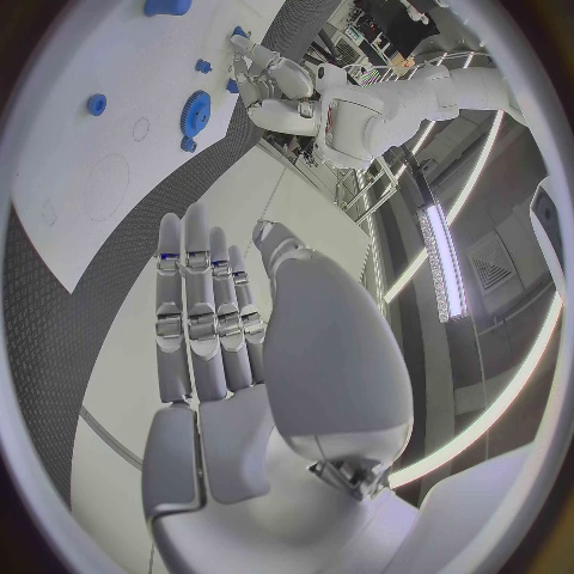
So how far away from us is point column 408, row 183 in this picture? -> Around 2192 mm.
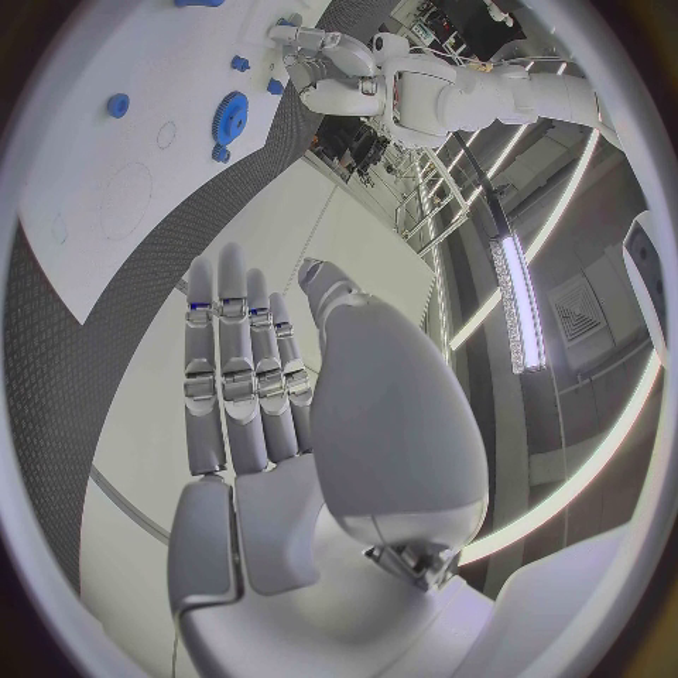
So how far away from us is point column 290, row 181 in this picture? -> Around 1110 mm.
